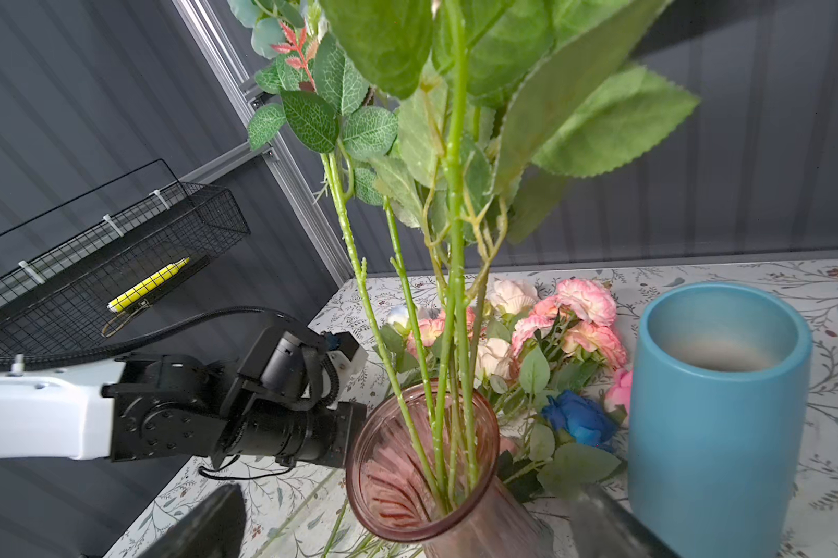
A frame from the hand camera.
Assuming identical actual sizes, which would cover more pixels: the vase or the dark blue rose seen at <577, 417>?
the vase
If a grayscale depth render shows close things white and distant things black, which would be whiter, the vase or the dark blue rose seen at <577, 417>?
the vase
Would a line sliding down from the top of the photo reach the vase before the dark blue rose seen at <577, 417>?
no
